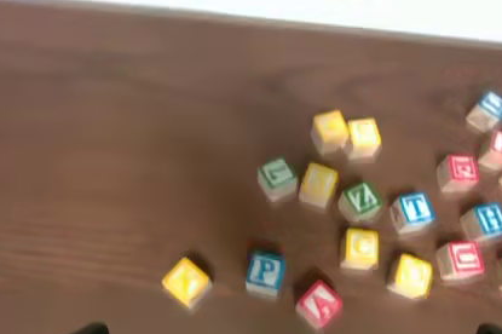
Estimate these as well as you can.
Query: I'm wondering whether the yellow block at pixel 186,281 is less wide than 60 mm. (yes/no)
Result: Yes
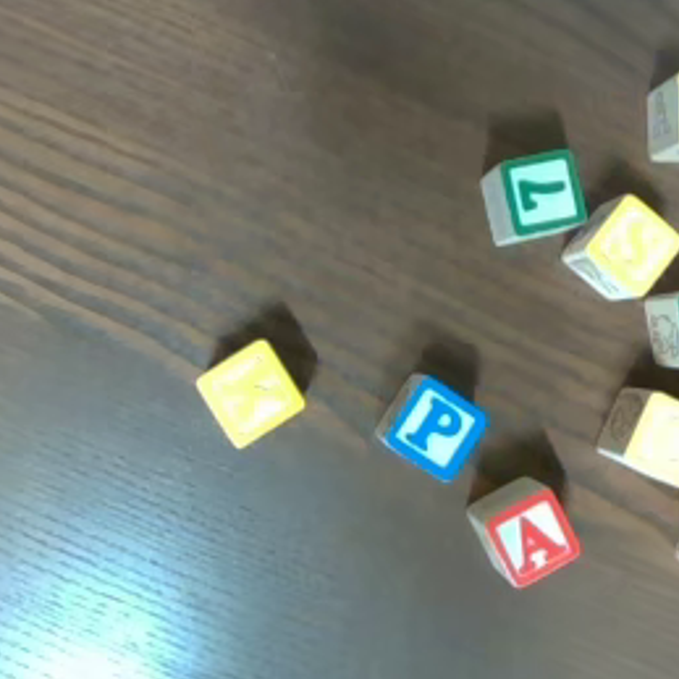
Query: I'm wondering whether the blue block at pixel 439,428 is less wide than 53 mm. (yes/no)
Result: Yes
